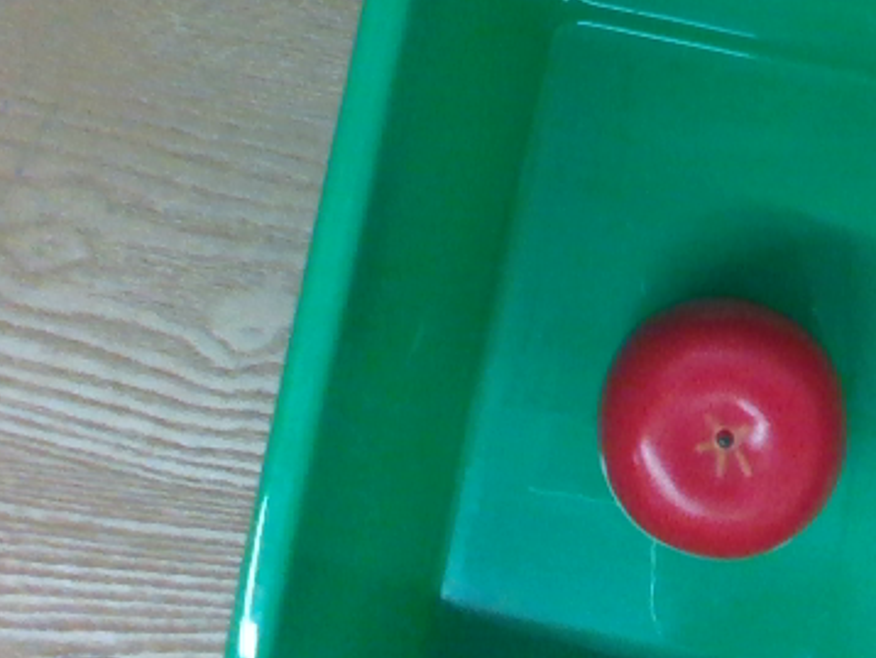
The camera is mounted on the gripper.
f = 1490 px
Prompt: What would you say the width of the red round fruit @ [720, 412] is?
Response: Roughly 71 millimeters.

